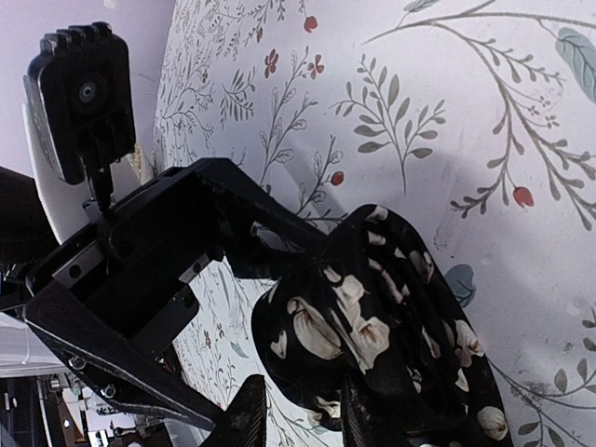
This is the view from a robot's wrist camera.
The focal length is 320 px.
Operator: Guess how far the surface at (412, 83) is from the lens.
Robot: Somewhere near 96 mm.
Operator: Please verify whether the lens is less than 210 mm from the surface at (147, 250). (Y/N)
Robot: Y.
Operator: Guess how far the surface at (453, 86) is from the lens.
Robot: Close to 84 mm.
